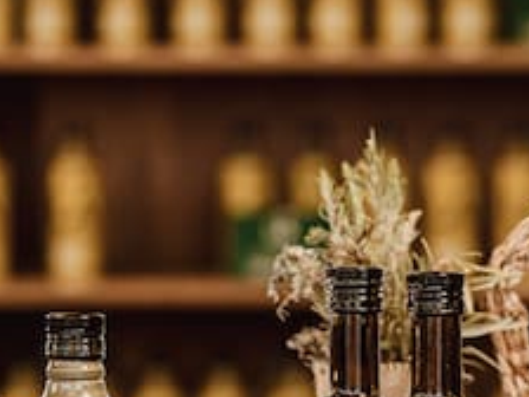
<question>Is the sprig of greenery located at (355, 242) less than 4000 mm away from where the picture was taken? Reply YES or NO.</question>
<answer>YES.</answer>
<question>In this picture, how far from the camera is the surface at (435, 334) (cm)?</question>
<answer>195.9 cm.</answer>
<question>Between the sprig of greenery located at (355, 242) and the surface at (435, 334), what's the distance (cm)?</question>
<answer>15.5 cm.</answer>
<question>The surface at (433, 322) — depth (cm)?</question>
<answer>195.6 cm.</answer>
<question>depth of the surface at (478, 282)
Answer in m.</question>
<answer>2.203 m.</answer>
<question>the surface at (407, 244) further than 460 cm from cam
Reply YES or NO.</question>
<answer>NO.</answer>
